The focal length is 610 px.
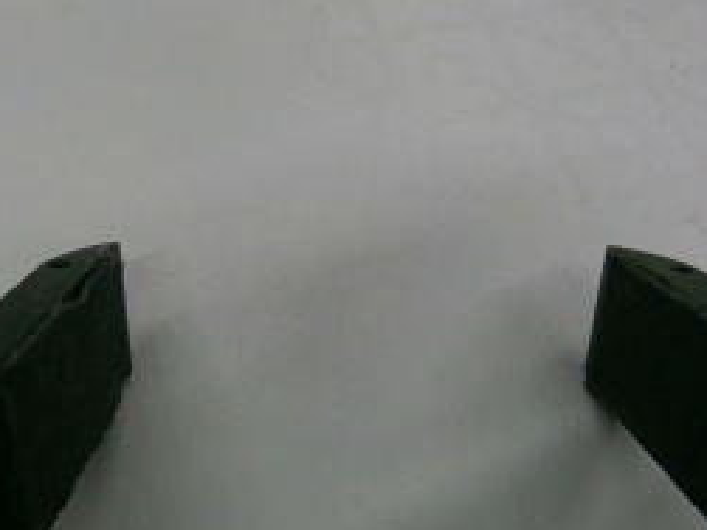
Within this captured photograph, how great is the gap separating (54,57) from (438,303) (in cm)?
13.6

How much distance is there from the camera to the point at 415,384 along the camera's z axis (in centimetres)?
14.7

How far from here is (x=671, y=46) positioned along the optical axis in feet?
0.759

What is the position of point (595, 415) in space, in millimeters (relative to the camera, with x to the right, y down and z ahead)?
(57, 35, 150)

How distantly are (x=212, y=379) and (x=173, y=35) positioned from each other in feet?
0.378

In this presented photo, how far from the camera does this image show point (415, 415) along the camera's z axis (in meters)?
0.143

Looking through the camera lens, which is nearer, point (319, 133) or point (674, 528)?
point (674, 528)

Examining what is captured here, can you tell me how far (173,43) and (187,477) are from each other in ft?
0.431

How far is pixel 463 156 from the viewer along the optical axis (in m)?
0.187

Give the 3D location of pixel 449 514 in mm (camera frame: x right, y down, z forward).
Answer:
(20, 53, 133)

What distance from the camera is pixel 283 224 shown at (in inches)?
6.35

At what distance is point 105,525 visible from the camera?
0.121 m

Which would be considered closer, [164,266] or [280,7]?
[164,266]

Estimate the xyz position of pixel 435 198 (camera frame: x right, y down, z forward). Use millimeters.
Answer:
(23, -19, 177)

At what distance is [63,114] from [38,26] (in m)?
0.039

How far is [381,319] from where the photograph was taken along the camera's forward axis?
0.153 m

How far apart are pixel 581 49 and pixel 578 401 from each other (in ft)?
0.438

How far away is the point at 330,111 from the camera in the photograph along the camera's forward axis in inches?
7.37

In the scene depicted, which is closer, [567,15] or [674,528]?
[674,528]

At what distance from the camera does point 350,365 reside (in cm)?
14.6
